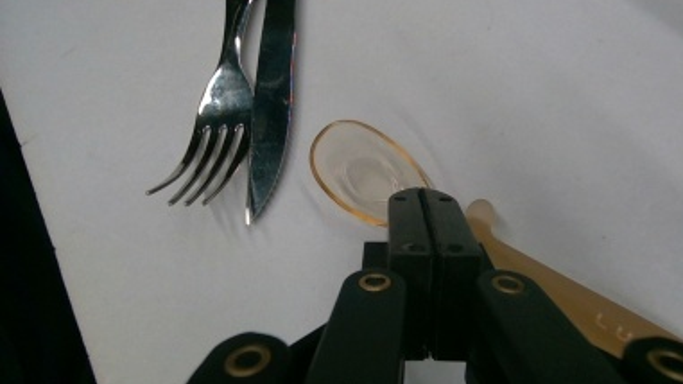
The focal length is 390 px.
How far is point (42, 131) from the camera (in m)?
0.154
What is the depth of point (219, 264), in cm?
12.6
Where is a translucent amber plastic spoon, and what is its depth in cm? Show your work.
Position in the image: (363, 171)
Endpoints: (333, 200), (393, 140)
Apparent size = √((393 - 333)² + (200 - 140)²) = 85 px
Real size ≈ 2.9 cm
Distance from the camera = focal length × real size / apparent size = 390 × 2.9 / 85 = 13.3 cm
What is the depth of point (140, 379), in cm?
11.4
